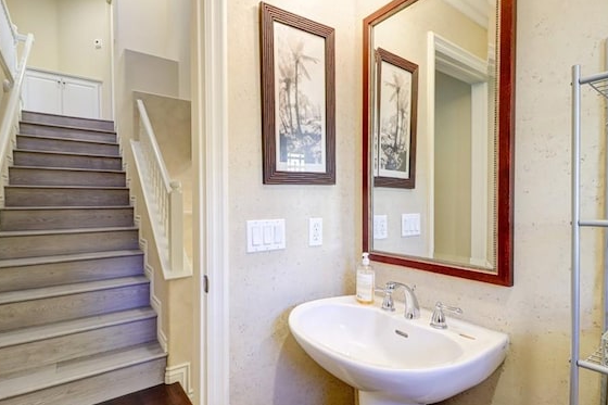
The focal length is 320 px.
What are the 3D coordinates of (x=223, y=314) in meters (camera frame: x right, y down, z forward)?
(-0.28, 0.39, 1.11)

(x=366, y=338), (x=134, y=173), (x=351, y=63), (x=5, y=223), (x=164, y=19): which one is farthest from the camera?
(x=164, y=19)

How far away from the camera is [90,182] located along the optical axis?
11.0ft

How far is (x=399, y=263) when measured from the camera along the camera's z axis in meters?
1.30

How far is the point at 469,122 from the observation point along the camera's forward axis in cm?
113

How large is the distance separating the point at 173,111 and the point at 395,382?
343 centimetres

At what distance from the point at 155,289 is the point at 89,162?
202 cm

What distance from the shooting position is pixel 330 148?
138cm

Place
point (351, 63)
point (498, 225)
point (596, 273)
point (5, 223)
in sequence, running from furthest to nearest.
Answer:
1. point (5, 223)
2. point (351, 63)
3. point (498, 225)
4. point (596, 273)

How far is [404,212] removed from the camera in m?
1.35

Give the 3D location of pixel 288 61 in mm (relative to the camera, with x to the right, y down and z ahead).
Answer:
(-63, -538, 1252)

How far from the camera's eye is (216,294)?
1.10m

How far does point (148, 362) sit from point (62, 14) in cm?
622

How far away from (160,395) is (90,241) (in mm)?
1505

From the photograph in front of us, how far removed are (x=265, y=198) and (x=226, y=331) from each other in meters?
0.50

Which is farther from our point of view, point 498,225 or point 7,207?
point 7,207

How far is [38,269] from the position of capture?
238 centimetres

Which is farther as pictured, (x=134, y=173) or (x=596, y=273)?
(x=134, y=173)

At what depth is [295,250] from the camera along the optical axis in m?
1.29

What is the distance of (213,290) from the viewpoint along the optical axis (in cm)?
110

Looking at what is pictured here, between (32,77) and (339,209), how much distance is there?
5827 mm

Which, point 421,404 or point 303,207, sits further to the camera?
point 303,207

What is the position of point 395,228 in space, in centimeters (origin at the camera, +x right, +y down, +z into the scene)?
(38, 11, 136)
